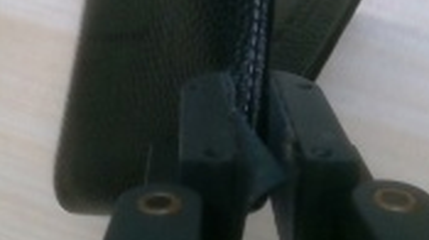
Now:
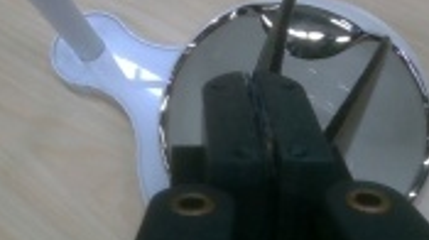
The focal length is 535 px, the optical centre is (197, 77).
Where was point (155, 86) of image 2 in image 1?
out of view
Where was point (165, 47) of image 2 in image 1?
out of view
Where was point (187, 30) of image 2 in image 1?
out of view
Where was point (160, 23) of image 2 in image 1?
out of view
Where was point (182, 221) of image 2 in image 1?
on the gripper
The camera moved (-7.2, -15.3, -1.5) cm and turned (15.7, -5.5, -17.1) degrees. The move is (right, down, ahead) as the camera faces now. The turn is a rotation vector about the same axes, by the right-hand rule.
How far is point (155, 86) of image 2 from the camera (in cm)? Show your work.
Same point in image 1: out of view, so can't triangulate
Depth ~ 34.8 cm
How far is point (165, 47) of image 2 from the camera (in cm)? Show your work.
Same point in image 1: out of view, so can't triangulate
Depth ~ 35.9 cm
